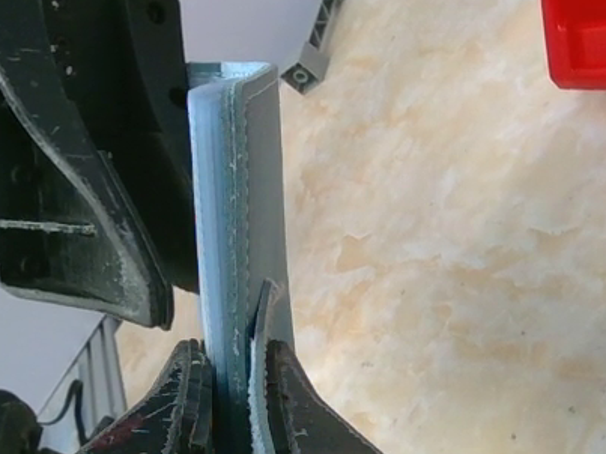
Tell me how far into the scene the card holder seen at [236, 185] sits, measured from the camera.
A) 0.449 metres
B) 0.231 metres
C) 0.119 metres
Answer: C)
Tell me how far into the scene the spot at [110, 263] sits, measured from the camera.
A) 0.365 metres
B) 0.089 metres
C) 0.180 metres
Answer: C)
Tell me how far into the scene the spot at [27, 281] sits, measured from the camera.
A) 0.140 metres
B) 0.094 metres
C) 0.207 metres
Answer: C)
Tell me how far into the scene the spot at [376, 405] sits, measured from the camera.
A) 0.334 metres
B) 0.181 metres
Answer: A)
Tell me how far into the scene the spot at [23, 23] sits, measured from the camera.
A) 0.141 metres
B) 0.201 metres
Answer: B)
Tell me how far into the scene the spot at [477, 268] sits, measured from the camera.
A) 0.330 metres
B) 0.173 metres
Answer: A)
